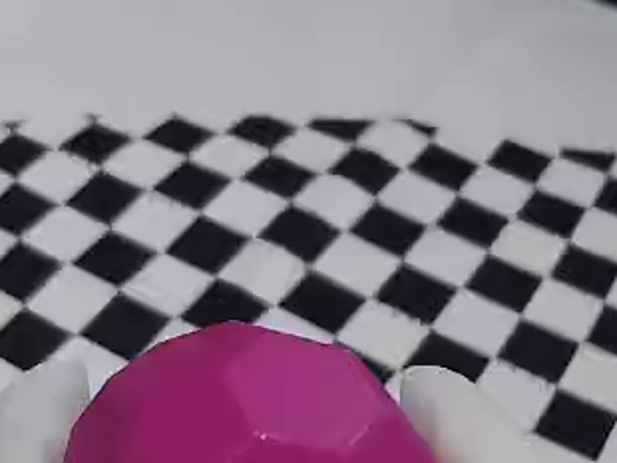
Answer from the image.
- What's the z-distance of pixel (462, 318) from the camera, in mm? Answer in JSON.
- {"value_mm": 313}
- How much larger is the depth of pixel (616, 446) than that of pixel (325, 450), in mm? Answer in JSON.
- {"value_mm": 193}
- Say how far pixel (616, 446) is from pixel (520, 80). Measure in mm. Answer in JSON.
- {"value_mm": 177}
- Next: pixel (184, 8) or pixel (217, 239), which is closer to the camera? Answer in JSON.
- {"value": "pixel (217, 239)"}
